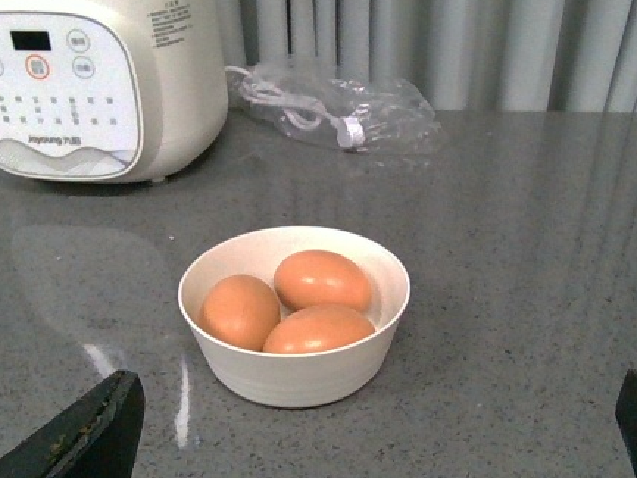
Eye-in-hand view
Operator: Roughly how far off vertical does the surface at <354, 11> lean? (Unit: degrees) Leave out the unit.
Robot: 4
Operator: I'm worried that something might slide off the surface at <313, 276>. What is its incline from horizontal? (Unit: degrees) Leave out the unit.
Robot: 30
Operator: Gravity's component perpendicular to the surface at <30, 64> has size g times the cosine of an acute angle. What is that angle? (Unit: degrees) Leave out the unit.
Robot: 89
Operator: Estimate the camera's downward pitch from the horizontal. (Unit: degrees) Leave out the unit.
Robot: 29
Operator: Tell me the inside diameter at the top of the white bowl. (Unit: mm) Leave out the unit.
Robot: 109
